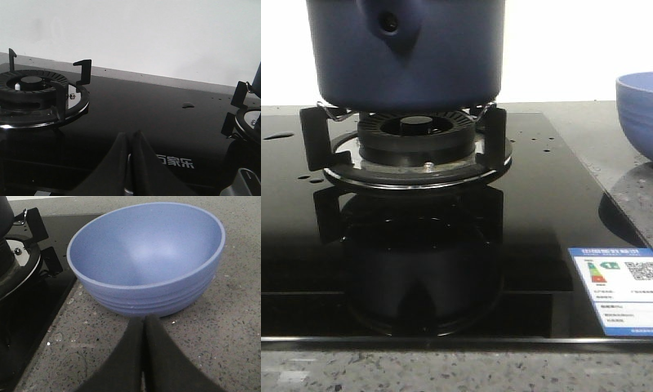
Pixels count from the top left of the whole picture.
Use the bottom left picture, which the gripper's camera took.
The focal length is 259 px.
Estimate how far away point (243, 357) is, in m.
0.215
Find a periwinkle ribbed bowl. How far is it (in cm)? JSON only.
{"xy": [146, 260], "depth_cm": 31.8}
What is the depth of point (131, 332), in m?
0.095
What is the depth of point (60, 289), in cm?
31.2
